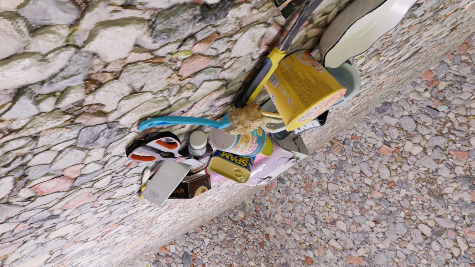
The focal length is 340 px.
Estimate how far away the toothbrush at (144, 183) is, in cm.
81.5
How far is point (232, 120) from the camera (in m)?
0.579
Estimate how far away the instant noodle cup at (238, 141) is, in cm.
75.5
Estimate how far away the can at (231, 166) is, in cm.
83.8
